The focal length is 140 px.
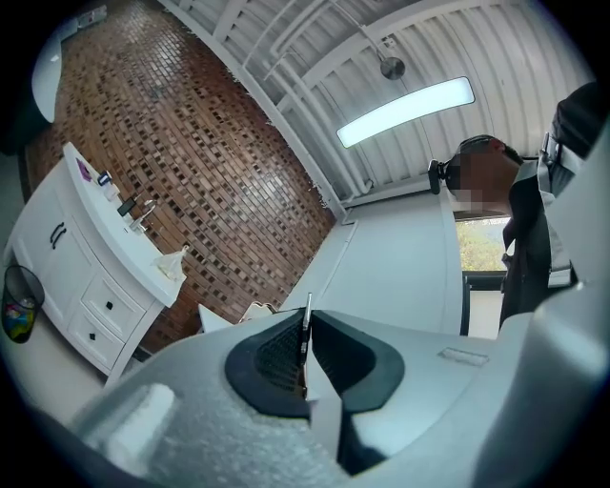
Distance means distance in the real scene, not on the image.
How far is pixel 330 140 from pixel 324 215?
0.91 m

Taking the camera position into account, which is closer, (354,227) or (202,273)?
(202,273)

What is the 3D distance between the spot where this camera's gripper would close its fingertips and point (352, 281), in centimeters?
109.1

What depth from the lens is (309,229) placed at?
1.64 meters

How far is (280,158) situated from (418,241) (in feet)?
5.05

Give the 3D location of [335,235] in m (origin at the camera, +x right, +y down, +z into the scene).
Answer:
(0.363, -0.048, 1.741)

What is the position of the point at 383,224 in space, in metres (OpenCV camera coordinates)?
(0.802, -0.159, 1.387)

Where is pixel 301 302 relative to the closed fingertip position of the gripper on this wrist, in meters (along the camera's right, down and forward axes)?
(-0.050, 0.507, 1.109)

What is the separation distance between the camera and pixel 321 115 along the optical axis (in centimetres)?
119.3

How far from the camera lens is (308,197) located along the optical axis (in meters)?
1.66

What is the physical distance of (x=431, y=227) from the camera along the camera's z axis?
973mm

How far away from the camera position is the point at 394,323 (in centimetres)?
68.1

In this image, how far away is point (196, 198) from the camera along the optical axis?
0.91 meters

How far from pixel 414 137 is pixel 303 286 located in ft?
6.39

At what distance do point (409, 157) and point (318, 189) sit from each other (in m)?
1.16

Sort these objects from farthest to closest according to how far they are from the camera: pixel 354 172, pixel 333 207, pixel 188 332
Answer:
pixel 333 207 → pixel 354 172 → pixel 188 332

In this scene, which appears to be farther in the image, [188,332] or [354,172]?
[354,172]

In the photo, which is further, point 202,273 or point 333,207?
point 333,207

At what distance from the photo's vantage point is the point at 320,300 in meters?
1.13

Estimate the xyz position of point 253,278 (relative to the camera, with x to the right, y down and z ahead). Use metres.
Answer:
(-0.460, 0.337, 1.175)

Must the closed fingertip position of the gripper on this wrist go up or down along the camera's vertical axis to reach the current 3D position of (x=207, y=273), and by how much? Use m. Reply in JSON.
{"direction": "down", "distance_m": 0.195}

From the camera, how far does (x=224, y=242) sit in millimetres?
1037

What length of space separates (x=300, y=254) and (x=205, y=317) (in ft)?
3.44

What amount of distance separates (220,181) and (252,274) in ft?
2.71

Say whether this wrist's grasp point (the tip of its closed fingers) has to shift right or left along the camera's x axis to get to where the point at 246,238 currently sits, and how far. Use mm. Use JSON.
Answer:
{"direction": "left", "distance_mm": 513}

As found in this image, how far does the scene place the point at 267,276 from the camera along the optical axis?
1.26 meters

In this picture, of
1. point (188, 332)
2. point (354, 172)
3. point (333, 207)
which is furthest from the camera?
point (333, 207)
